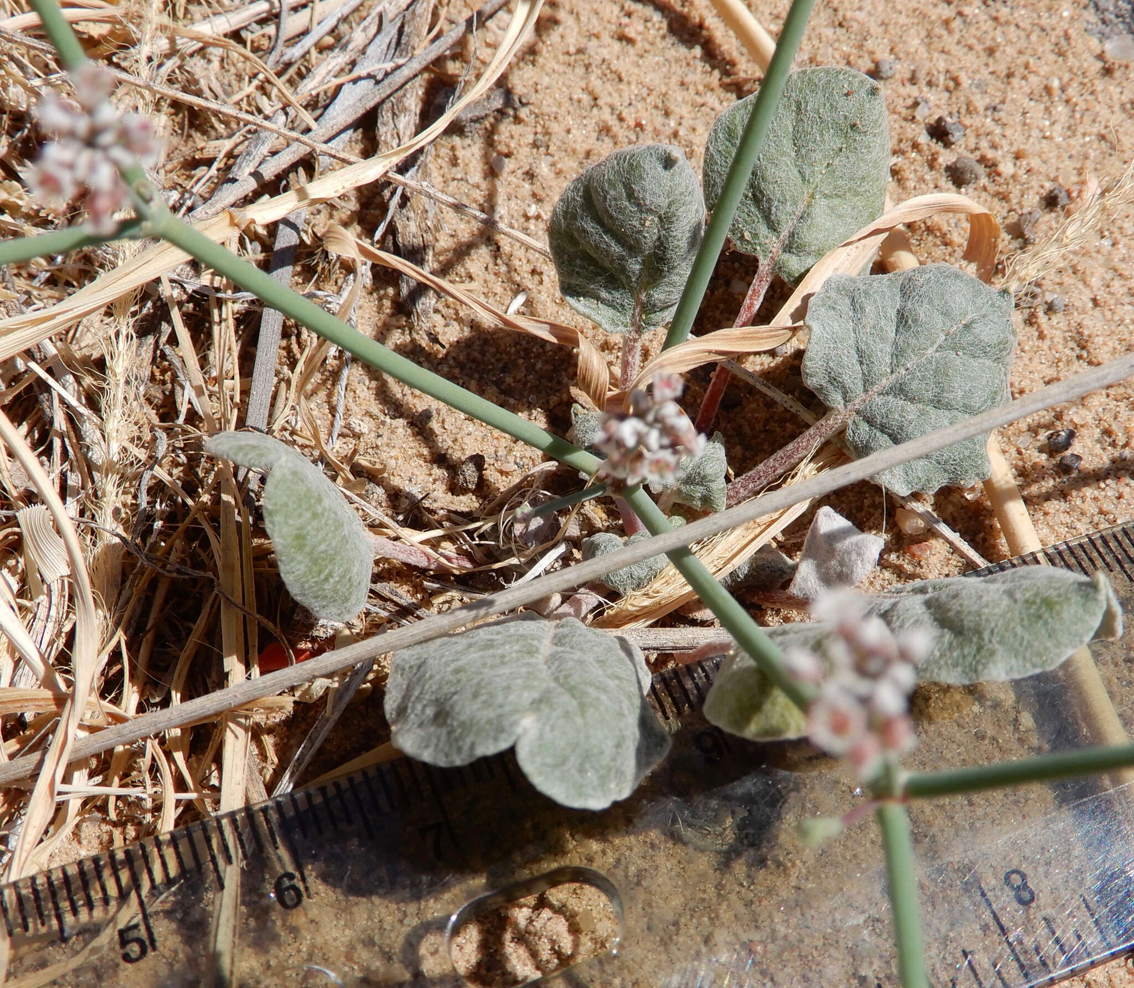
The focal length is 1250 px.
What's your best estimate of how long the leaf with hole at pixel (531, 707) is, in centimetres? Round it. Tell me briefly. Probably 2 cm.
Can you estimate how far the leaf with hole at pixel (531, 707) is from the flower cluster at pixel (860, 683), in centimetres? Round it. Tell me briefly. Around 3 cm, point to point.
